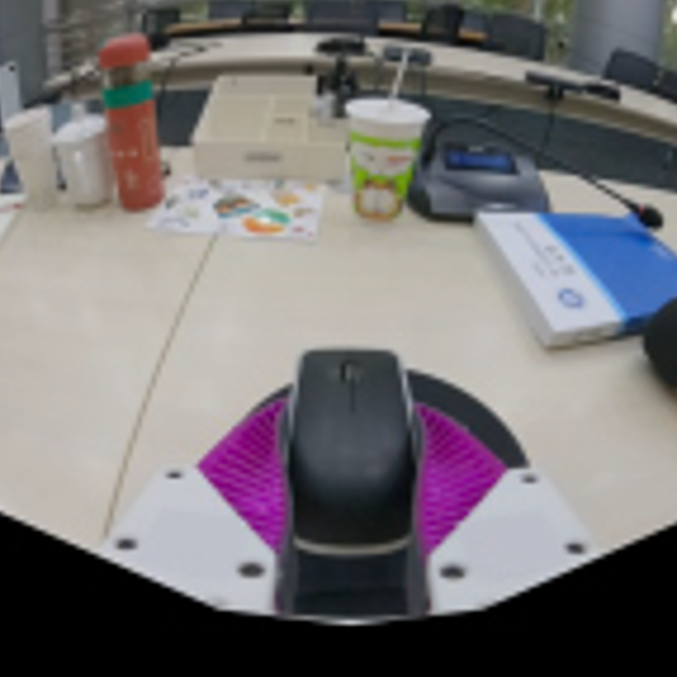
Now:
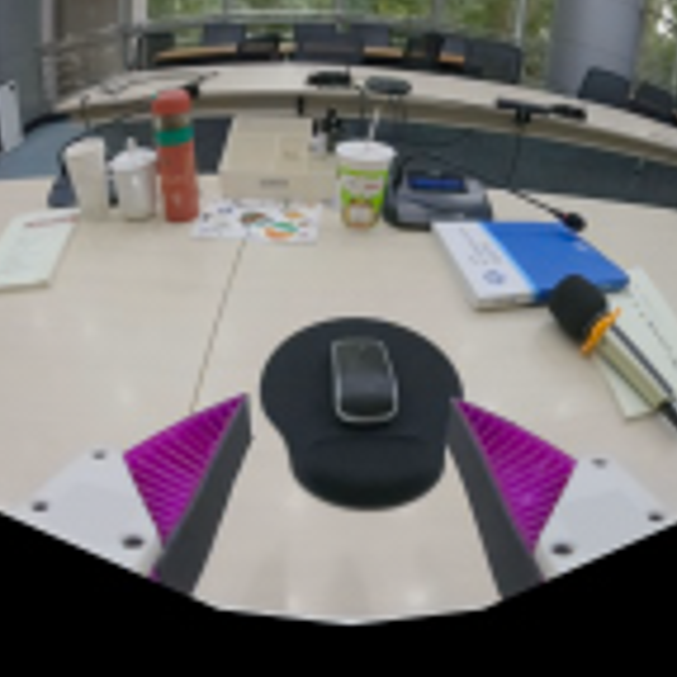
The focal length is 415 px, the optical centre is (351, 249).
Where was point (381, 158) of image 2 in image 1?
[409, 121]
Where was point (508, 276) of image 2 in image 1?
[589, 297]
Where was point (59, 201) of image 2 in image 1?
[7, 185]
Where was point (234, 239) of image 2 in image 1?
[203, 233]
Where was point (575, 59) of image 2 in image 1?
[599, 40]
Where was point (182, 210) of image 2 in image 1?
[139, 194]
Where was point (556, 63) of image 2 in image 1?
[579, 44]
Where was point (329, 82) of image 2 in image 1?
[340, 49]
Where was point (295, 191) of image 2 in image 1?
[291, 168]
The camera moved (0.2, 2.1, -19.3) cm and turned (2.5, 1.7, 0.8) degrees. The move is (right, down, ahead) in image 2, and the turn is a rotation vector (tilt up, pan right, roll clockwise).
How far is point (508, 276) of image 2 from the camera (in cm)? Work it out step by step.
Match in image 1: (589, 297)
Lens distortion: too large to triangulate
Depth by eye ≈ 55.6 cm
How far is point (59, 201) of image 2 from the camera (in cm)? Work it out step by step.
Match in image 1: (7, 185)
Lens distortion: too large to triangulate
Depth by eye ≈ 68.6 cm
